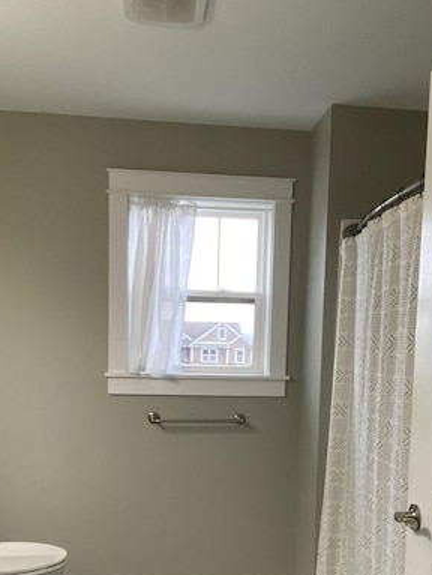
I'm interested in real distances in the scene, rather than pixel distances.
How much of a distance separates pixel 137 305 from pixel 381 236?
48.2 inches

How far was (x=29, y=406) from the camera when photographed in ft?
9.40

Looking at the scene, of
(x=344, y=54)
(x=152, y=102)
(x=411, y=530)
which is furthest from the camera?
(x=152, y=102)

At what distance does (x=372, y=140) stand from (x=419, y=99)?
9.4 inches

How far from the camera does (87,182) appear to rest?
2.99 m

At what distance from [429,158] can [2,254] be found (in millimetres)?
2064

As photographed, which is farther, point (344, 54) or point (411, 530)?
point (344, 54)

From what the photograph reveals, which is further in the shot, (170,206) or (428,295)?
(170,206)

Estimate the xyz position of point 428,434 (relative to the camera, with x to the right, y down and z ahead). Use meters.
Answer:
(0.49, 0.34, 1.37)

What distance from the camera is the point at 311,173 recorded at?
309 cm

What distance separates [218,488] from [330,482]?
0.66 m

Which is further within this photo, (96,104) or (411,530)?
(96,104)

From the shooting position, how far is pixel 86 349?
292 cm

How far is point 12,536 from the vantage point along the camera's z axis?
9.14 ft

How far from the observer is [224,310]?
309cm

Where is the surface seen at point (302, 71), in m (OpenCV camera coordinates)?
(0.33, -0.80, 2.51)

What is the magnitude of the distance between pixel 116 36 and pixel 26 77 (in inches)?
21.3

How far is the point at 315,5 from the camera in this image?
2.08 m

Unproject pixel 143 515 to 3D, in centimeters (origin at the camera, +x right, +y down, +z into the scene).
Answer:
(-36, 114, 286)

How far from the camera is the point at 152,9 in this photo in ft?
6.87

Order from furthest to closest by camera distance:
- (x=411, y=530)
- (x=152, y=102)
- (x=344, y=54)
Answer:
(x=152, y=102), (x=344, y=54), (x=411, y=530)

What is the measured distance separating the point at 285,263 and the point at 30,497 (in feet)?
5.57

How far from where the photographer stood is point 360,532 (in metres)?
2.23
